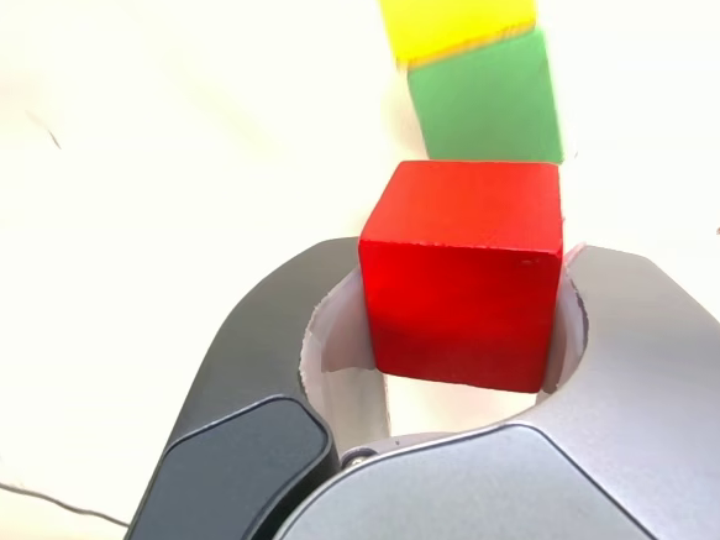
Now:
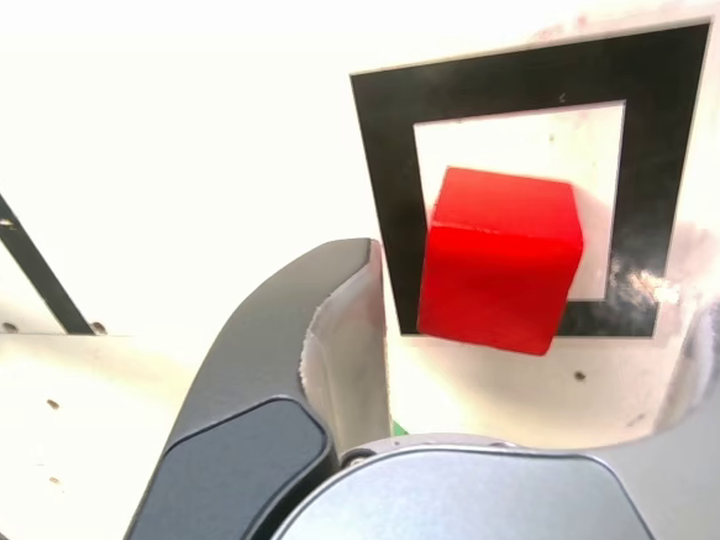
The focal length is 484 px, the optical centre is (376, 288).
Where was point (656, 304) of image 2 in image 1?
out of view
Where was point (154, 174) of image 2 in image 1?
out of view
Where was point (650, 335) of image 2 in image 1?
out of view
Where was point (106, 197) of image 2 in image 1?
out of view
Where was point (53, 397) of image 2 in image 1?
out of view
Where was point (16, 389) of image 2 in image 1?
out of view
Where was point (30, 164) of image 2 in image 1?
out of view
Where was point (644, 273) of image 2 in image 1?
out of view
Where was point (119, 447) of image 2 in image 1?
[25, 50]
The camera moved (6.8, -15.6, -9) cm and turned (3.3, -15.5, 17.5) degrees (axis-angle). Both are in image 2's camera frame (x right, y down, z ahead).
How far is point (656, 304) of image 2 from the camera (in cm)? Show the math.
Match in image 1: out of view, so can't triangulate
Depth by eye ≈ 17.2 cm
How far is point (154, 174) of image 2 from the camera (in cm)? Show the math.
Match in image 1: out of view, so can't triangulate
Depth by eye ≈ 18.9 cm
